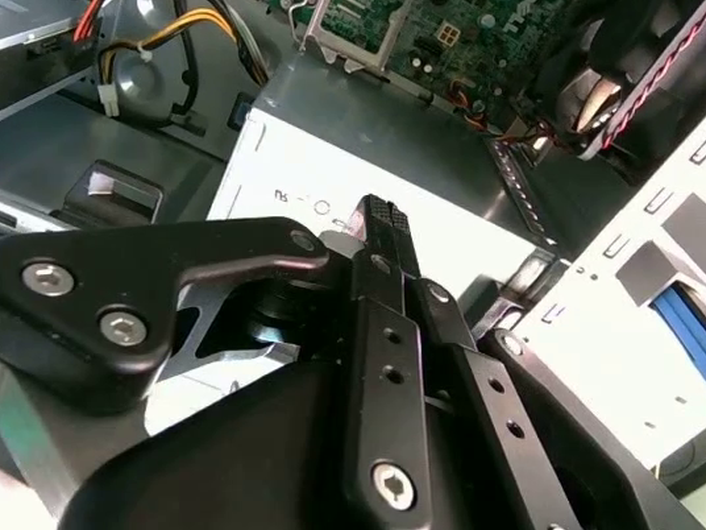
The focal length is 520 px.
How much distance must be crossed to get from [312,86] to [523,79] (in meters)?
0.142

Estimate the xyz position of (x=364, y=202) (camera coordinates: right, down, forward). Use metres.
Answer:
(0.003, -0.019, 0.161)

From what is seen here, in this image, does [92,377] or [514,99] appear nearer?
[92,377]

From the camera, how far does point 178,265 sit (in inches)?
3.46

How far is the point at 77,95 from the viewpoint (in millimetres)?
332

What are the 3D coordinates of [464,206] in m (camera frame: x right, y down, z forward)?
(0.046, -0.024, 0.215)

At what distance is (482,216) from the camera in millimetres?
215

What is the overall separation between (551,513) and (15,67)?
0.279 metres

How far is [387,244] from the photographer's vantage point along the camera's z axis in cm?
14.1

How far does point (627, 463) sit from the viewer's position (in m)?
0.094

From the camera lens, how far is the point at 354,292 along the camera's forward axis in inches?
4.29

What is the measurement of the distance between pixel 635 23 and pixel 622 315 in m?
0.295

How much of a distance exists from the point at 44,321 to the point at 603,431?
0.099m

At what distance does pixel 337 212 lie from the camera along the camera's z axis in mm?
214

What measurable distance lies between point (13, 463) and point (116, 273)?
0.034 m

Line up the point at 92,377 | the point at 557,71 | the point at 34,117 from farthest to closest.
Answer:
the point at 34,117
the point at 557,71
the point at 92,377

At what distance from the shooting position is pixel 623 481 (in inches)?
3.48

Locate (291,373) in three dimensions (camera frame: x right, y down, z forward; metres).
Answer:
(-0.010, 0.018, 0.086)

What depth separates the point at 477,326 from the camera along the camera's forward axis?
23.0cm

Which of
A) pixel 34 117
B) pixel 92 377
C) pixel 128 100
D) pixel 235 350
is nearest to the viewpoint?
pixel 92 377

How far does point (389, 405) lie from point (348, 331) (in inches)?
0.87

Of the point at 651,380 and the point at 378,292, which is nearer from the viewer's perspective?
the point at 378,292

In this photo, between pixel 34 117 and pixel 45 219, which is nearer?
pixel 45 219
